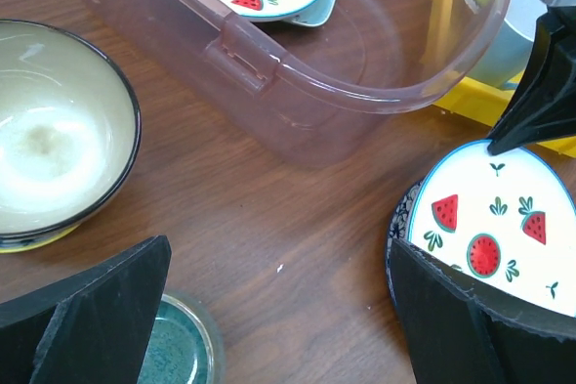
Query: Which way should the camera pan to push the plate at [498, 217] out of the frame as quickly as possible: left or right?
A. left
B. right
Result: A
Query: If you read the photo like a line of English text, does the plate at [498, 217] come before or after the middle?
A. after
B. before
Result: A
Query: If someone blew on the tan bowl at [61, 116] from the side facing the middle of the photo, which way would it drift in the image, right or left?
A. left
B. right
Result: A
